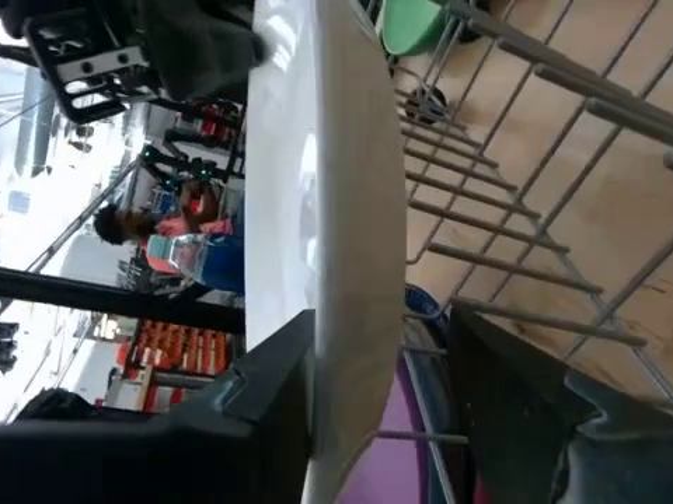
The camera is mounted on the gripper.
1. Need depth of the surface at (389, 301) from the camera. Measure in cm. Just the number.
9.6
2. Need depth of the surface at (426, 340) from the camera. Measure in cm. Just the number.
32.0
3. Need depth of the surface at (391, 198) from the camera. Measure in cm. Just the number.
9.6
4. Need depth of the surface at (616, 317) from the camera. Measure in cm. Just the number.
24.5
5. Need depth of the surface at (655, 332) from the camera. Measure in cm. Just the number.
22.3
6. Need depth of the surface at (373, 305) from the camera. Measure in cm. Just the number.
9.4
7. Could you estimate how far the surface at (656, 74) is from the camera? Measure in cm. Just the number.
25.1
